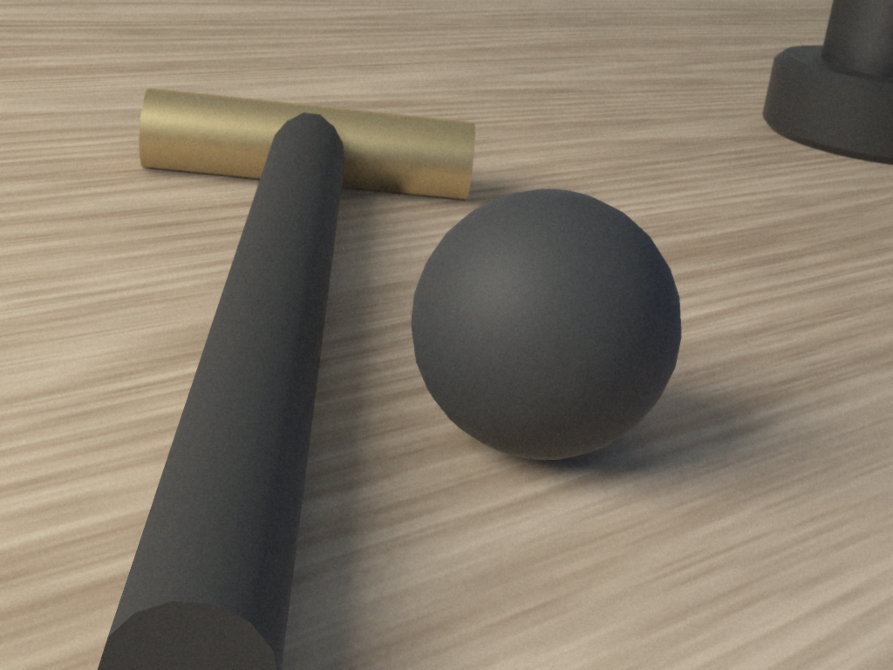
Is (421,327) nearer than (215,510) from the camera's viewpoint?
No

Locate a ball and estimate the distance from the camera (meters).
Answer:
(546, 324), 0.250 meters

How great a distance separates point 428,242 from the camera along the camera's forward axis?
409mm

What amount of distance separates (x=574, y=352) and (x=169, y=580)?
0.320 feet

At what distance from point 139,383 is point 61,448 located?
34mm

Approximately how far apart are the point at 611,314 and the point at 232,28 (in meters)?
0.496

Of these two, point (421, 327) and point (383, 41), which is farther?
point (383, 41)

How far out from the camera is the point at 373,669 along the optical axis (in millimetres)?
210

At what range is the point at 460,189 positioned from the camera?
0.445 m

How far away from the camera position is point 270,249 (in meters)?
0.311

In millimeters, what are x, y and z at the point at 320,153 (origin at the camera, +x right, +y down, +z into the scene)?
(-38, -55, 399)

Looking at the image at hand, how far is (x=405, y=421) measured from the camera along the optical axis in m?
0.292

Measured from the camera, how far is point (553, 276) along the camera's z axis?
25.2cm

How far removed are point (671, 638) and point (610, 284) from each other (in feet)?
0.221

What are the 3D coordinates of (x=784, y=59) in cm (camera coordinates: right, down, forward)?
(15.6, -12.7, 60.7)

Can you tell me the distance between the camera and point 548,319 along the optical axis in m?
0.250

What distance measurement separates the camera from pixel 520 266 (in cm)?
25.3

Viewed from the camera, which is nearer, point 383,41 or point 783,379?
point 783,379
